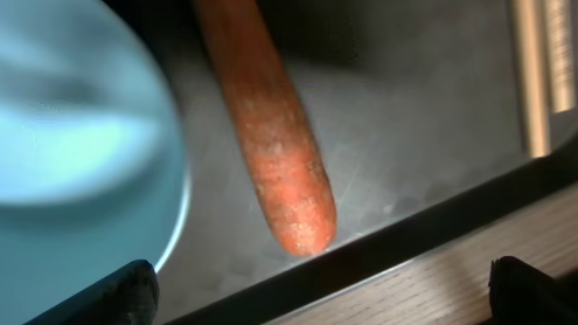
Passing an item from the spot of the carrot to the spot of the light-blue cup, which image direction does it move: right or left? Left.
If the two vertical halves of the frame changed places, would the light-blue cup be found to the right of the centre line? Yes.
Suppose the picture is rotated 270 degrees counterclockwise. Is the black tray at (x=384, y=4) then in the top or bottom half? Bottom.
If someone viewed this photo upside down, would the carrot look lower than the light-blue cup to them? Yes.
